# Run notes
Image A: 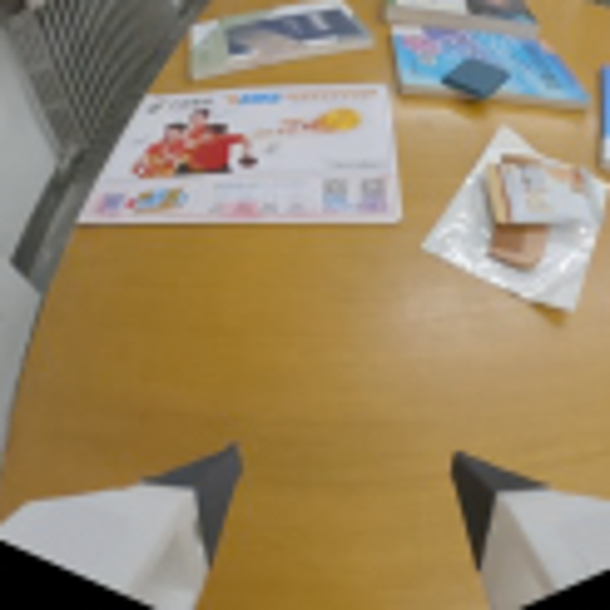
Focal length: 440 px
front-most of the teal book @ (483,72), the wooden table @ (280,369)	The wooden table.
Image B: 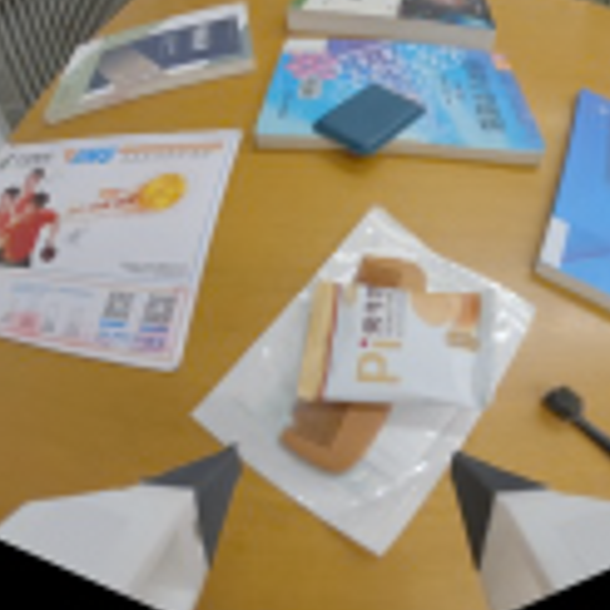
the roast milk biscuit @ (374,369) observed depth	9 inches.
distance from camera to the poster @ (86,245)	12 inches.
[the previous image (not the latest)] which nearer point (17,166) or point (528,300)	Point (528,300).
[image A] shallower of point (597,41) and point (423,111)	Point (423,111).
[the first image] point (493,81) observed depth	17 inches.
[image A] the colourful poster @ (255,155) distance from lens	16 inches.
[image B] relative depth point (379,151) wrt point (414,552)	6 inches.
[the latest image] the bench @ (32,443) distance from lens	9 inches.
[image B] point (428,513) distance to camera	8 inches.
